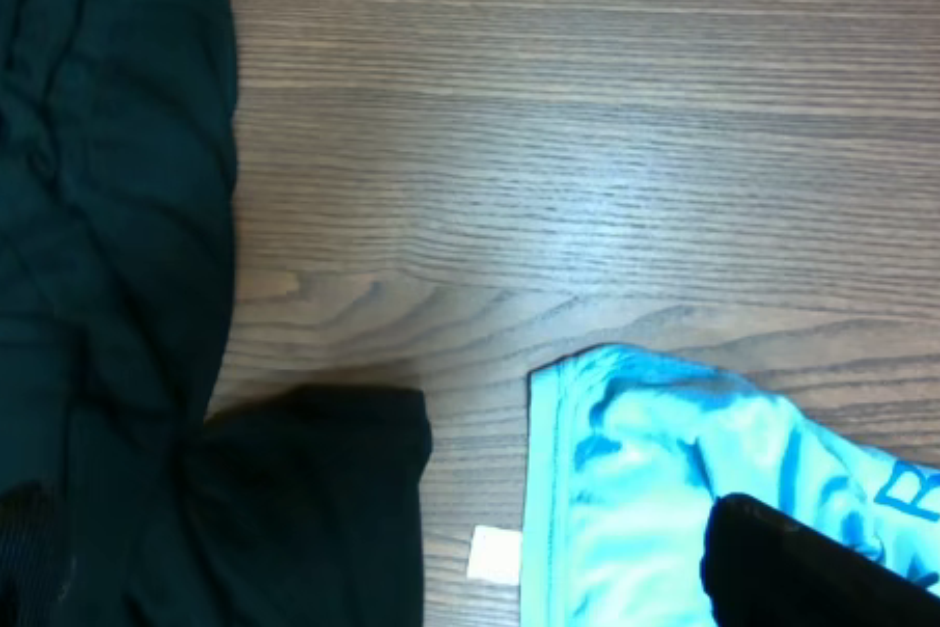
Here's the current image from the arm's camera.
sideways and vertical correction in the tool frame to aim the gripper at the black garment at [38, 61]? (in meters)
0.159 meters to the left, 0.028 meters up

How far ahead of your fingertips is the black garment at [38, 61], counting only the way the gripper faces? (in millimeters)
roughly 245 millimeters

